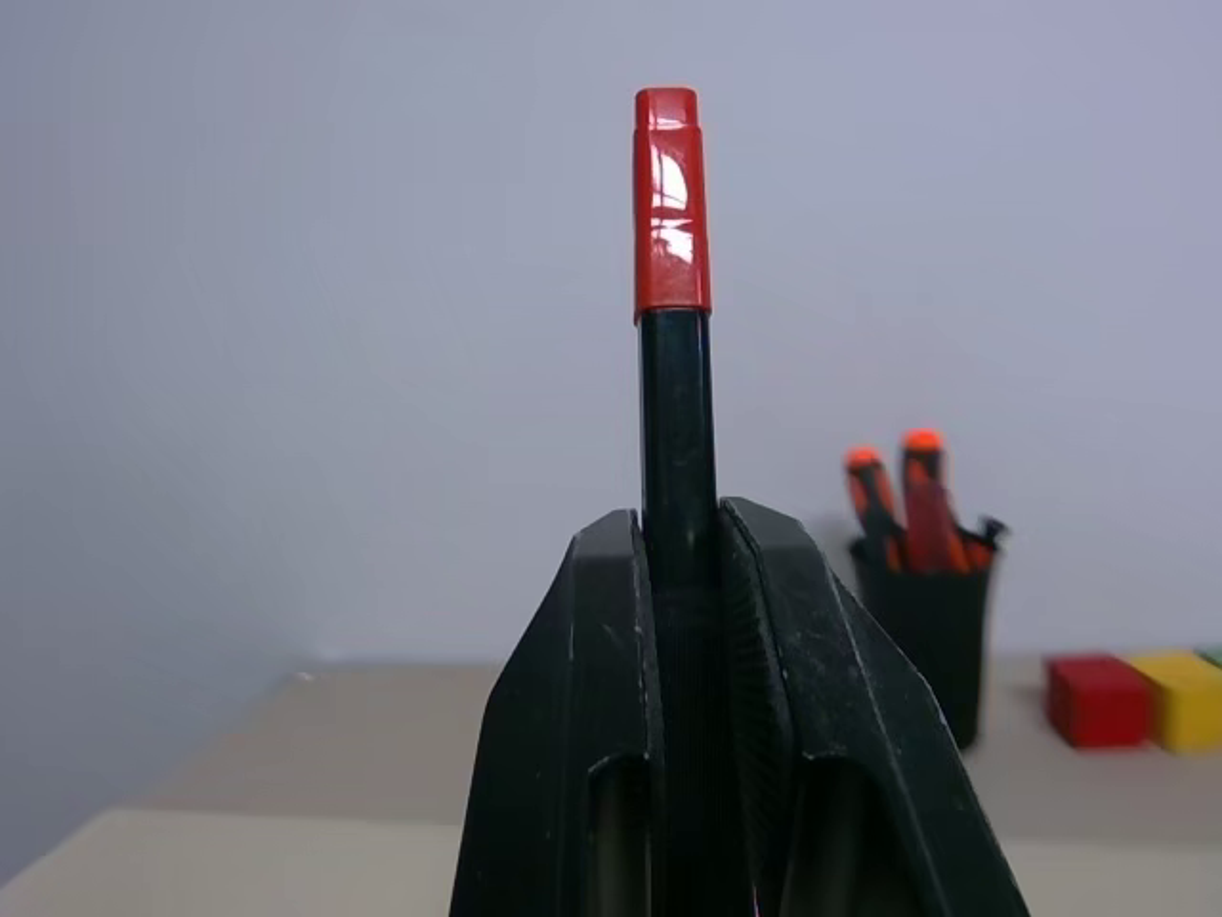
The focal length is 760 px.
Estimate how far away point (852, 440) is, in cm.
52.0
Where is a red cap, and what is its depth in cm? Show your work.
Pixel: (669, 213)
Opposite edges: (634, 205), (705, 204)
Size in pixels = √((705 - 634)² + (205 - 204)²) = 71 px
True size ≈ 1.0 cm
Depth = focal length · true size / size in pixels = 760 · 1.0 / 71 = 10.7 cm
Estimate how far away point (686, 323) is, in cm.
10.3
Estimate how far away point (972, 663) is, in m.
0.431
